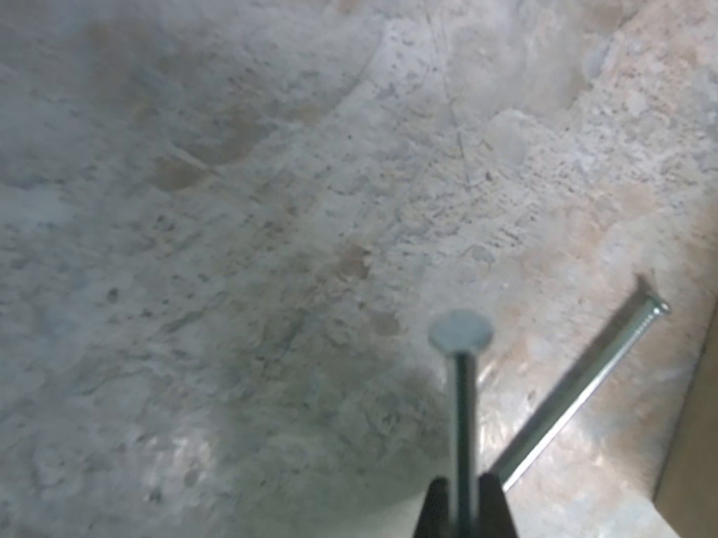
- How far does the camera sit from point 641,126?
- 3.6 in.
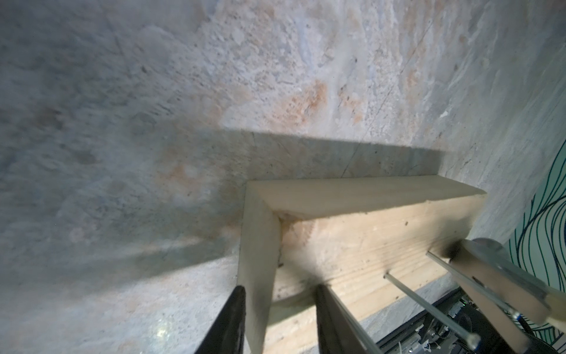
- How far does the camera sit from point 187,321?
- 4.3 in.
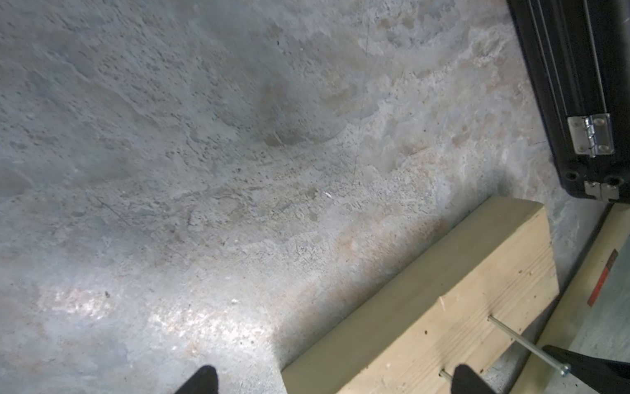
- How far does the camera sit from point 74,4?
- 4.7 in.
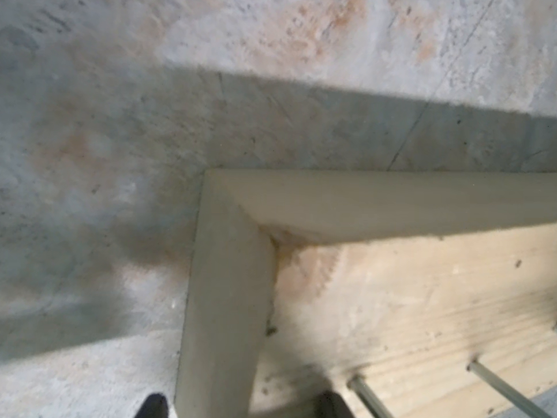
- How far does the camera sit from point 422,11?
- 4.5 in.
